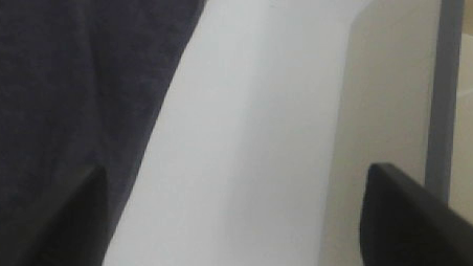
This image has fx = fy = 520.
**Question:** Along the direction of approach, how far does the beige bin located at <392, 115> lie ahead of the tips? (Unit: inches) Leave out the unit.
**Answer:** 9.1

**Question:** hmm, the beige bin located at <392, 115>... left of my hand or right?
**Answer:** right

